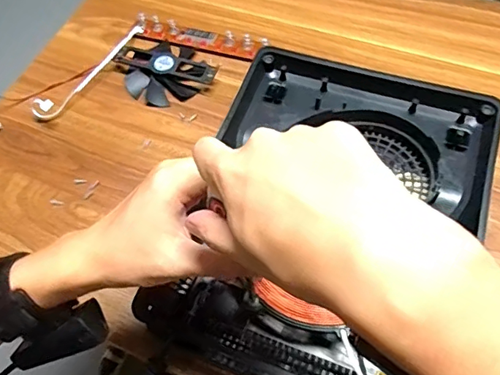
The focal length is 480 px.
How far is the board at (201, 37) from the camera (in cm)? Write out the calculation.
Edges: (137, 18), (265, 46)
Real size ≈ 18.3 cm
Apparent size = √((265 − 137)² + (46 − 18)²) = 131 px
Distance from the camera = focal length × real size / apparent size = 480 × 18.3 / 131 = 67.1 cm
